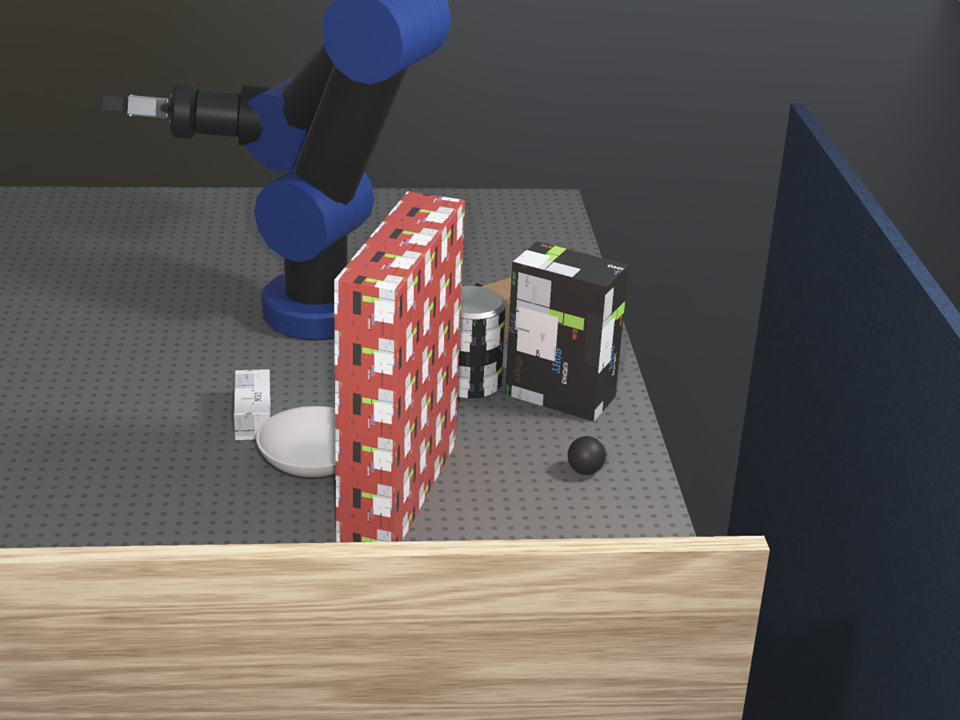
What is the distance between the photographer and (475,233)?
210.4 centimetres

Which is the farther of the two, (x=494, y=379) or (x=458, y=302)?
(x=494, y=379)

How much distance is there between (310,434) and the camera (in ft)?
5.364

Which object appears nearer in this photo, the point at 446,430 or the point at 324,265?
the point at 446,430

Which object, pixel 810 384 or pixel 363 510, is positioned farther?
pixel 810 384

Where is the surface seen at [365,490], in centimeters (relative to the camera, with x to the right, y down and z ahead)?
(-10.7, 12.2, 144.5)

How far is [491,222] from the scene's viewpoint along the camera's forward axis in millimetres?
2135

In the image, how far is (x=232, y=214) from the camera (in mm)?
2126

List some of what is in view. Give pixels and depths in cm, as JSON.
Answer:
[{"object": "bowl", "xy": [300, 441], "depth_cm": 162.8}, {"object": "box", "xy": [565, 330], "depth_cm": 165.9}]

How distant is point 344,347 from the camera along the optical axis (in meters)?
1.375

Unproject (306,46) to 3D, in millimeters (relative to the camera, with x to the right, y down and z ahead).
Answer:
(-619, -1117, 5500)

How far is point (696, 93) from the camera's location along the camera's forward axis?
17.181 ft

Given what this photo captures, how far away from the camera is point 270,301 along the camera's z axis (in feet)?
6.019

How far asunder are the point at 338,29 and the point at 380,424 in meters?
0.464

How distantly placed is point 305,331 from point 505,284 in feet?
0.801

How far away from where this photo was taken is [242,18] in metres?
5.740

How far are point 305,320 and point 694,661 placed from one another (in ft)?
2.224

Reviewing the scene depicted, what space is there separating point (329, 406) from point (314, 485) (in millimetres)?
152
